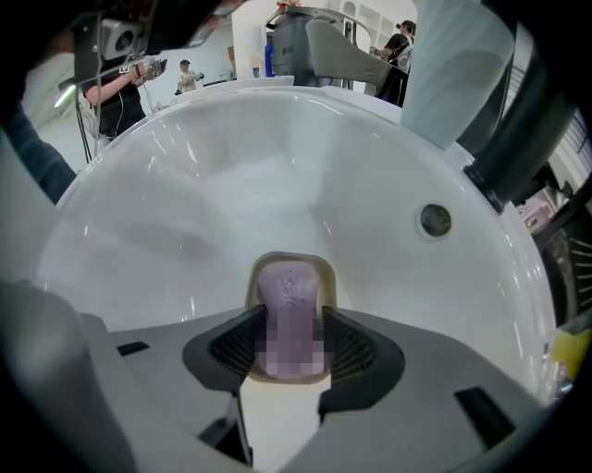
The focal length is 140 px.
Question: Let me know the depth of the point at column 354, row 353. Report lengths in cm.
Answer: Around 6.3 cm

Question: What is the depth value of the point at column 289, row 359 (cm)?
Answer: Around 9.4 cm

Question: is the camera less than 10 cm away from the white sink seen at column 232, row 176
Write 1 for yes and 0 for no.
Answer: 0

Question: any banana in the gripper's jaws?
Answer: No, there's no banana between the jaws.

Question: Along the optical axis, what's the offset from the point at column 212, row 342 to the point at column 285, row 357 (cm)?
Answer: Around 4.1 cm

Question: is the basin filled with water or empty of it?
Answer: no standing water

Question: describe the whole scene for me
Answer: A gripper with two dark ridged fingertips is positioned around a light purple bar of soap in a shallow dish, with a glossy white basin behind it. A pale blue-green container stands near the basin's rim at the upper right. A few people are visible in the bright room in the background.

